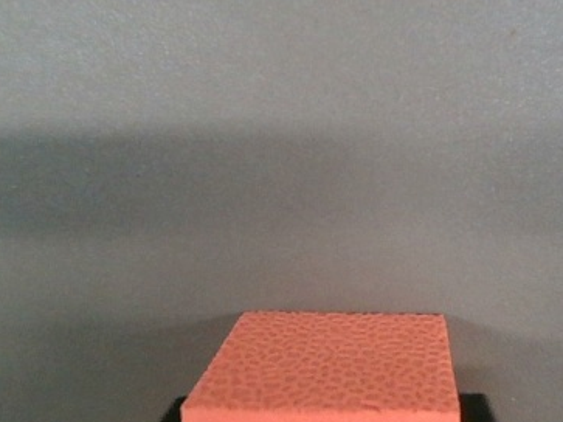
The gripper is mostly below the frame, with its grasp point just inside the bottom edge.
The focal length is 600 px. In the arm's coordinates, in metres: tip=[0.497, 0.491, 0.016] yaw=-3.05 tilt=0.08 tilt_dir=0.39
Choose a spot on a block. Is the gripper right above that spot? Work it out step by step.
Block: at (321, 418)
Going straight down, the gripper lands at: (332, 417)
Error right in the image ≈ 0.004 m
Error up in the image ≈ 0.021 m
Image right, in the arm's axes = (cos(yaw), sin(yaw)) = (cos(-3.05), sin(-3.05)) = (-0.996, -0.091)
Image up, in the arm's axes = (-sin(yaw), cos(yaw)) = (0.091, -0.996)
Move = error right × image right + error up × image up = 0.004 × (-0.996, -0.091) + 0.021 × (0.091, -0.996) = (-0.002, -0.021) m
Goal = tip + move = (0.497, 0.491) + (-0.002, -0.021) = (0.495, 0.470) m
Length of the move = √((-0.002)² + (-0.021)²) = 0.021 m
Lined up (within 0.02 m)? 0.021 ≥ 0.02, so no
